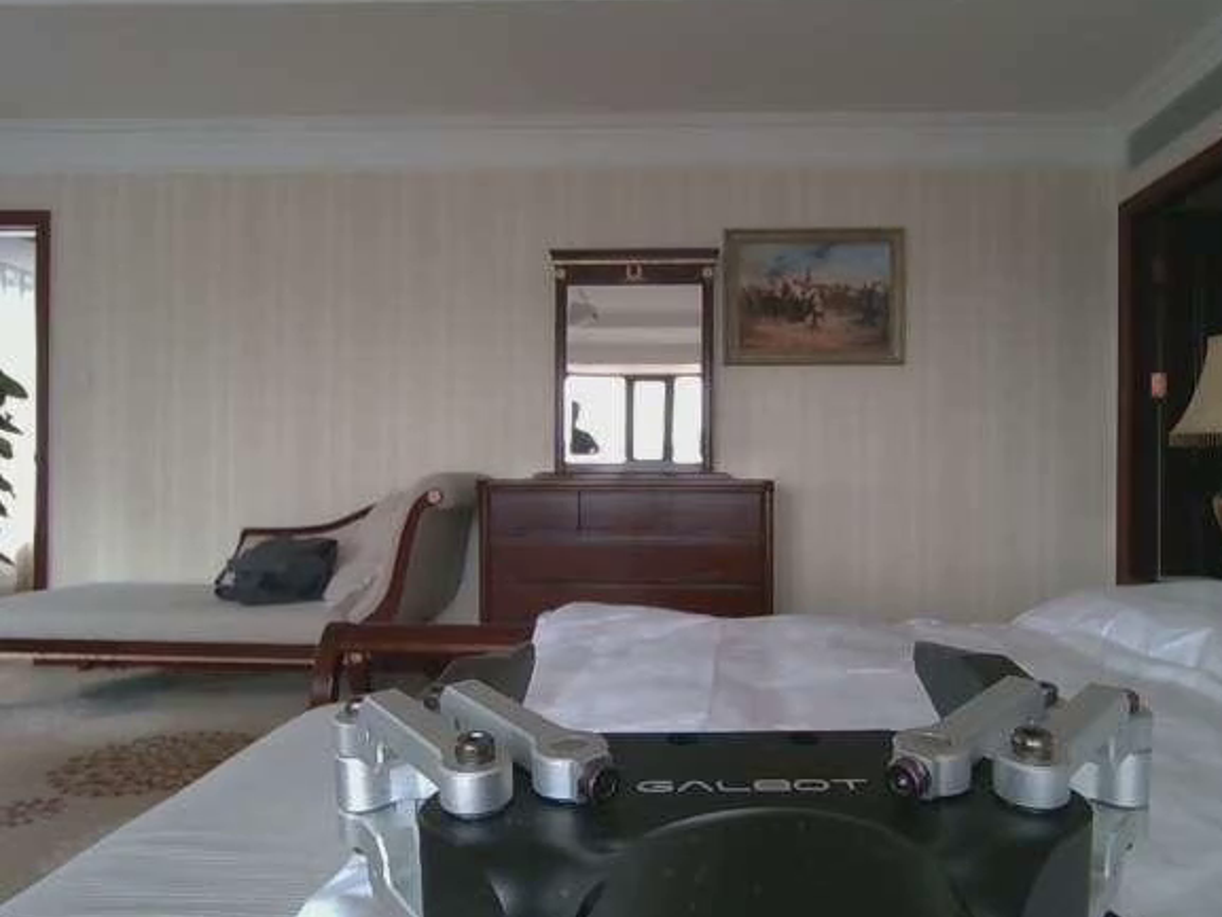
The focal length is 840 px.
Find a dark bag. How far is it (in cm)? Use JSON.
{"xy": [278, 568], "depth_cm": 319.5}
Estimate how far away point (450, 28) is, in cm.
294.6
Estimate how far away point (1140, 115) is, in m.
3.481
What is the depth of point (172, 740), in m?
2.763
